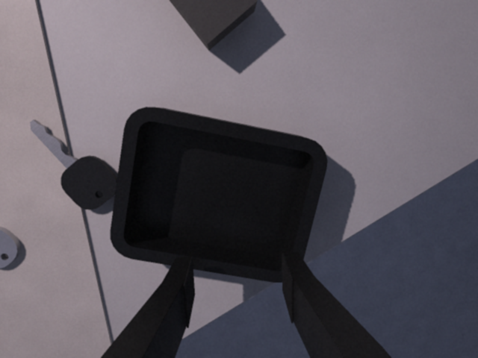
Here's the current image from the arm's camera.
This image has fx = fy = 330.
Operator: Sideways, where's the tray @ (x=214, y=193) compared to the fingertips in mm? A rough figure will do.
Robot: 12 mm left
Operator: Sideways, where's the key @ (x=80, y=172) compared to the fingertips in mm? A rough figure will do.
Robot: 81 mm left
Operator: Sideways, where's pixel (x=426, y=139) compared to the fingertips in mm? A rough figure will do.
Robot: 104 mm right
Operator: Sideways, where's pixel (x=118, y=130) compared to the fingertips in mm? A rough figure will do.
Robot: 62 mm left
Operator: Sideways, where's pixel (x=314, y=49) compared to the fingertips in mm? A rough figure will do.
Robot: 40 mm right
Operator: if the hand moves 75 mm straight ahead, does it still fall short of the tray
Robot: no
Operator: how far do I still have to push forward to be even with the key @ (x=80, y=172)
(in mm) A rough figure will do.
Robot: 29 mm
Operator: how far in front of the tool tip is pixel (x=118, y=130), along the approach
(in mm) A rough figure will do.
Robot: 35 mm
